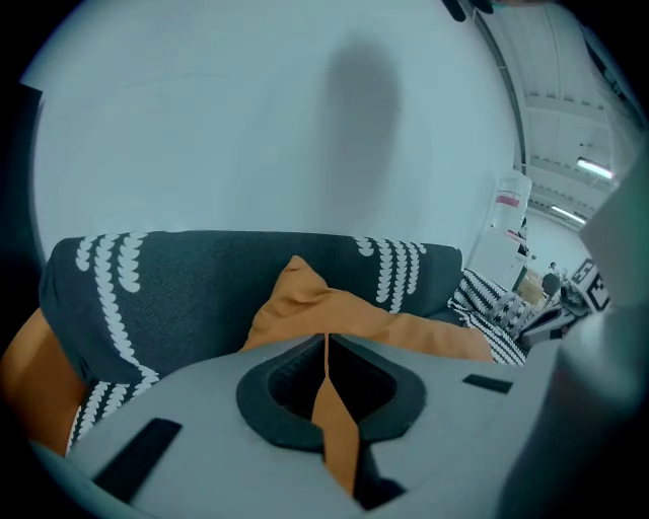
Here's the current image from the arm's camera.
The spot at (447, 294) lies at roughly 0.631 m from the camera.
Checking the spot at (259, 172) against the spot at (463, 200), the farther from the camera turns out to be the spot at (463, 200).
The distance separating the spot at (247, 213) and the spot at (259, 172) is roughly 0.075 m.
From the viewpoint of this photo, the spot at (297, 118) is 0.216 m away.
The estimated depth of the spot at (365, 258) from the camera is 0.344 m.
